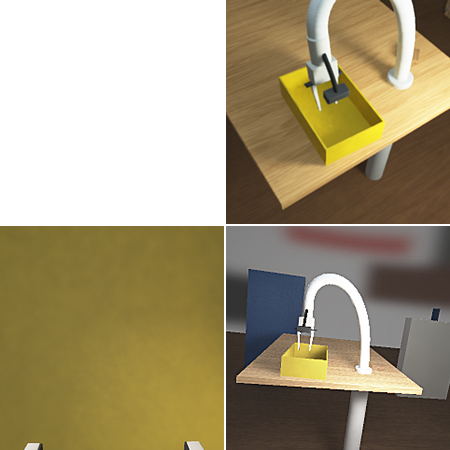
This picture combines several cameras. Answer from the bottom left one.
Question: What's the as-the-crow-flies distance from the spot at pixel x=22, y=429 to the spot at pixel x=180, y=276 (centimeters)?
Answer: 13.8 centimeters

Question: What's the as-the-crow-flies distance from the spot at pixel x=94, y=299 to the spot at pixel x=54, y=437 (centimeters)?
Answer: 9.1 centimeters

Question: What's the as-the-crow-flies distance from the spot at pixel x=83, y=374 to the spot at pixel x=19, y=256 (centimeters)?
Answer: 8.3 centimeters

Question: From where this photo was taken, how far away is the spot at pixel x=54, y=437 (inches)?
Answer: 7.5 inches

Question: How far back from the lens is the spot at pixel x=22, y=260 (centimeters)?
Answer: 18.0 centimeters

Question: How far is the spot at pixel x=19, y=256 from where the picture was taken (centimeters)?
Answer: 18.0 centimeters

